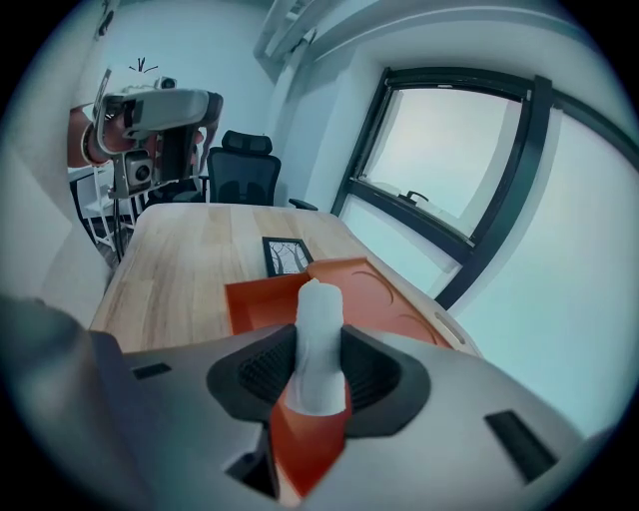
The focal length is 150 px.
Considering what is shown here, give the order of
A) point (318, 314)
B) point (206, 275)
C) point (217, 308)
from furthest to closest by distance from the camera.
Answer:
point (206, 275) > point (217, 308) > point (318, 314)

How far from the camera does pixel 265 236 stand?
0.412 meters

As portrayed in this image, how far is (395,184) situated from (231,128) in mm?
1769

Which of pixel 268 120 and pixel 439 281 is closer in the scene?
pixel 439 281

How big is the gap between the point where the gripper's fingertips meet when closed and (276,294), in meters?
0.143

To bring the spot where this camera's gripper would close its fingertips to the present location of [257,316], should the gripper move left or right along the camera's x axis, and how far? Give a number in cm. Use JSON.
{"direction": "left", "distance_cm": 9.0}

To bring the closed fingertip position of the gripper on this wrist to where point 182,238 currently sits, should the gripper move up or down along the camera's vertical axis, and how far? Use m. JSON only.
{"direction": "up", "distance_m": 0.085}

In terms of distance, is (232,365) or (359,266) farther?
(359,266)

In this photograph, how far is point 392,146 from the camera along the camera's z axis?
79.1 centimetres

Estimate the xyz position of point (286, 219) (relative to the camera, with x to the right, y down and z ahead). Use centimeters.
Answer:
(-13.2, -12.3, 55.6)

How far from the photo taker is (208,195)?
1.270 m

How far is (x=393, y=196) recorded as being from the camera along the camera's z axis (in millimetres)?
800

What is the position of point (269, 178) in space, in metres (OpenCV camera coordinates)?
(-0.391, -0.555, 1.039)

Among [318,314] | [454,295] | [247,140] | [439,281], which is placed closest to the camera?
[318,314]

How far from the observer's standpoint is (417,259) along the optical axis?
724 mm

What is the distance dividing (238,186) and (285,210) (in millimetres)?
609

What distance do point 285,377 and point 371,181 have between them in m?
1.118

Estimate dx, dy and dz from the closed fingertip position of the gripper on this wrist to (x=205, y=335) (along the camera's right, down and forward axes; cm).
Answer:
(-14.9, 6.2, 5.1)

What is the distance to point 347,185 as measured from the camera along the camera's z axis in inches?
41.49

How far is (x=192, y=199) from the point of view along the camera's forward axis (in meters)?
0.482

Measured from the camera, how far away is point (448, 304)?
523 mm

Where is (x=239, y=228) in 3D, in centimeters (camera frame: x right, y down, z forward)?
(-23.8, -6.8, 40.4)

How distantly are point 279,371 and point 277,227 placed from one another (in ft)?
1.489

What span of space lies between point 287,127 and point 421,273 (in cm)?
172.4

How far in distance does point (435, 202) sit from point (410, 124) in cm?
51.2

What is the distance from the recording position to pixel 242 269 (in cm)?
28.1
